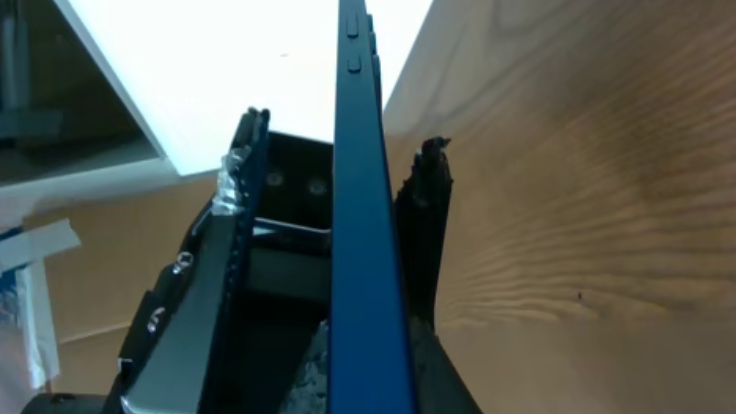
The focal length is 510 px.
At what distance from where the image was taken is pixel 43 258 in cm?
79.9

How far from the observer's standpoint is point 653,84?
0.944ft

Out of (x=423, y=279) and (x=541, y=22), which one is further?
(x=541, y=22)

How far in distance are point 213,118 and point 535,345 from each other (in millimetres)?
498

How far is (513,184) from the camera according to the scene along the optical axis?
468 mm

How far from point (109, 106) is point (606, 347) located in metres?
0.832

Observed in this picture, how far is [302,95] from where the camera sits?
68.8cm

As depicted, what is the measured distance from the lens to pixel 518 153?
44.9cm

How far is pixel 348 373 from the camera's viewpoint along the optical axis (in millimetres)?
68

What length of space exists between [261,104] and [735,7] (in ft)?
1.826

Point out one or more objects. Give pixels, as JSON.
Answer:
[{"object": "phone", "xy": [364, 210]}]

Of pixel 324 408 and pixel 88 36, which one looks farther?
pixel 88 36

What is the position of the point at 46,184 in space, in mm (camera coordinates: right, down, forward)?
(-528, -36, 824)

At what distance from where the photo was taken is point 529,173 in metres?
0.440

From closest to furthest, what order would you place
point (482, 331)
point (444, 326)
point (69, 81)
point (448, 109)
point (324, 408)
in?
point (324, 408)
point (448, 109)
point (482, 331)
point (444, 326)
point (69, 81)

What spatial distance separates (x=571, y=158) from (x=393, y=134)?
0.430m

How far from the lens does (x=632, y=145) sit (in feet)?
1.031

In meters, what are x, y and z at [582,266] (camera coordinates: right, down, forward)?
(0.165, 0.045, 0.397)
